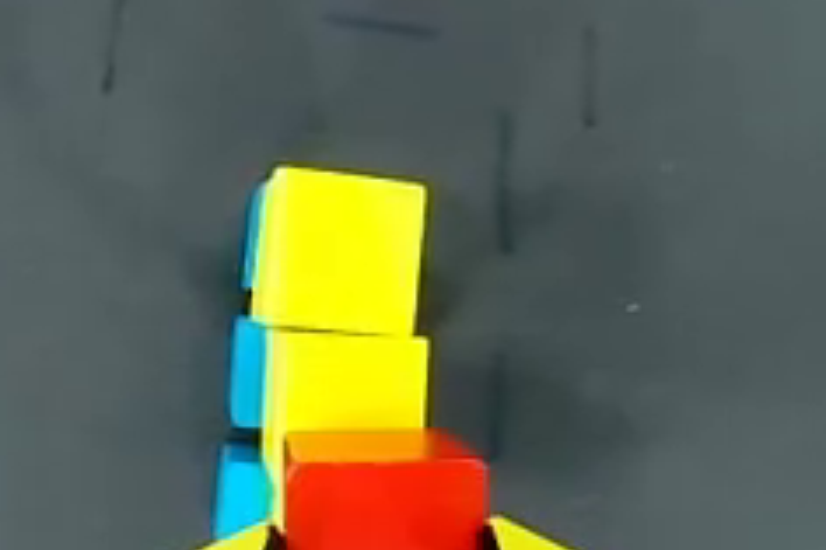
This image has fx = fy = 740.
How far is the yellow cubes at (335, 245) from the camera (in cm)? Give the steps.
Physical size ~ 3.0 cm
Opposite edges: (328, 330), (342, 173)
Size in pixels = sqrt((342 - 328)**2 + (330 - 173)**2) = 158 px
Depth = focal length * physical size / size in pixels = 740 * 3.0 / 158 = 14.1 cm
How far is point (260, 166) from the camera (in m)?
0.225
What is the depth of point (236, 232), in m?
0.222
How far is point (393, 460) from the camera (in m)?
0.106
